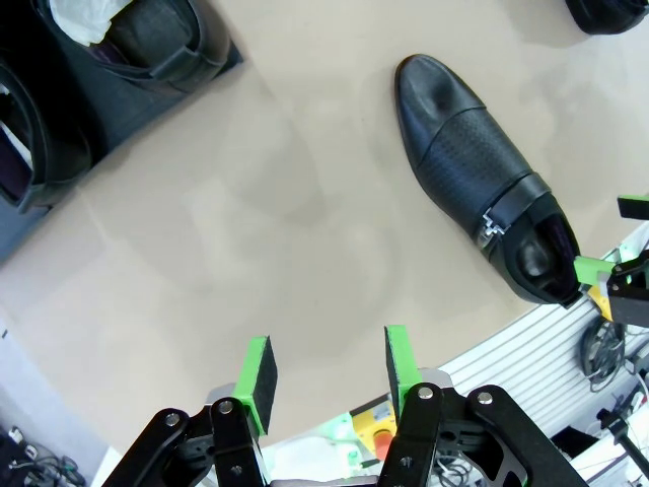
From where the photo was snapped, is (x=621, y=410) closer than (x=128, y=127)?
No

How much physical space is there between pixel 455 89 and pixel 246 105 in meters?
0.19

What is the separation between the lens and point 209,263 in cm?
36.0

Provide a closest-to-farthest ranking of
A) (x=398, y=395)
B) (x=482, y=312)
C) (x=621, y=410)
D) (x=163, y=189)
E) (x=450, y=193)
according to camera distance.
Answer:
(x=398, y=395) < (x=450, y=193) < (x=163, y=189) < (x=482, y=312) < (x=621, y=410)

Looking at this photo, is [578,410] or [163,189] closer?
[163,189]

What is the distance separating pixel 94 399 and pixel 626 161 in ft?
2.56

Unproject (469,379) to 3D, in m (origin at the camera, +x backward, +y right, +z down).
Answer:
(-0.605, 0.256, 0.236)

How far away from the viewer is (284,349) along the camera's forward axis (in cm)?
39.8

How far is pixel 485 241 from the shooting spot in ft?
1.00

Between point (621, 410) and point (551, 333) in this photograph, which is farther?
point (621, 410)

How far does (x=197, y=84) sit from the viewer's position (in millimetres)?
205

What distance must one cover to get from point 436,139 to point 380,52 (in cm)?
10.0

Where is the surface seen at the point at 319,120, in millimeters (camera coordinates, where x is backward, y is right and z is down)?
(-325, -7, -119)

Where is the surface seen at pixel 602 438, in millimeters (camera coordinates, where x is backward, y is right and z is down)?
(-620, 663, 455)

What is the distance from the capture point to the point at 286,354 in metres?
0.40

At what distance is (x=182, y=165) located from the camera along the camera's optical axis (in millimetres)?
328

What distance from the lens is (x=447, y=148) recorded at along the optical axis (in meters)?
0.30

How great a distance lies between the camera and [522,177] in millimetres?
277

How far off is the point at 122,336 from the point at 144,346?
30 millimetres

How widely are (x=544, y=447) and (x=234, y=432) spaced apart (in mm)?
82

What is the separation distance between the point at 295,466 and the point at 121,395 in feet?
1.09

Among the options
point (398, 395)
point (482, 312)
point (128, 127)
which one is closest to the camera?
point (398, 395)

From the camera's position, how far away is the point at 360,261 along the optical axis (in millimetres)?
372
